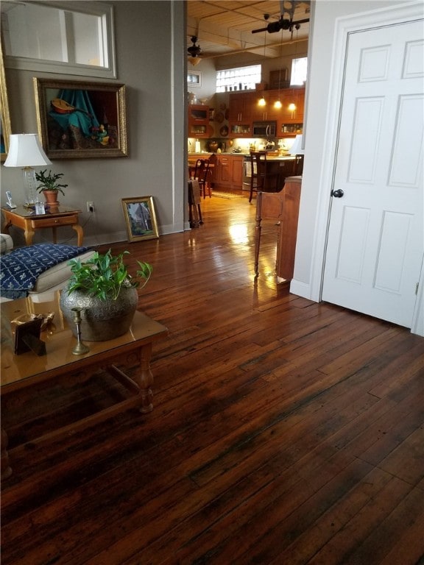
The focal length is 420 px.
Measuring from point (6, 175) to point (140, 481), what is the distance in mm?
3853

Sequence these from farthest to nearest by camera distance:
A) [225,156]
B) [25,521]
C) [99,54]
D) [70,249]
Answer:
[225,156], [99,54], [70,249], [25,521]

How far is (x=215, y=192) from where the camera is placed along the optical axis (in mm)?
10461

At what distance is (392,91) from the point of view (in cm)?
284

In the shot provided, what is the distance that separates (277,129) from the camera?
408 inches

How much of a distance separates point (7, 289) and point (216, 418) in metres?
1.58

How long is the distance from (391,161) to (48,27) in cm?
390

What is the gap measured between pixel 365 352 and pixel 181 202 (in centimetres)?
393

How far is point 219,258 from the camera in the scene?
4848 mm

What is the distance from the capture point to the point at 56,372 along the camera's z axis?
170 cm

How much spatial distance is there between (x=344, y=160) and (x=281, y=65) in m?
8.41

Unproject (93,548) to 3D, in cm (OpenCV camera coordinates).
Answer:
(-40, 91, 143)

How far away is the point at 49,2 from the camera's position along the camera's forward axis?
14.4ft

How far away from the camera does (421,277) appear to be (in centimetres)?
294

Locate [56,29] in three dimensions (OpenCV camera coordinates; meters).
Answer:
(-1.70, -2.77, 4.58)

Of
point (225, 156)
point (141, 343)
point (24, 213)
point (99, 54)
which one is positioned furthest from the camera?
point (225, 156)

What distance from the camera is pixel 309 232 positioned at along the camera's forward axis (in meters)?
3.57

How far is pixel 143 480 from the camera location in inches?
68.0

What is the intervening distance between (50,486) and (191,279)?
261 centimetres

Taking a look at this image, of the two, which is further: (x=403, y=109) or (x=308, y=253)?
(x=308, y=253)

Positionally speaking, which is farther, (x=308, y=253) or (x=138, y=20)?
(x=138, y=20)

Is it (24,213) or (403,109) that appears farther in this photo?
(24,213)

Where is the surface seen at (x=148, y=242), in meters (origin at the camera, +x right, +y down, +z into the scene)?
(-0.84, -0.53, 5.55)
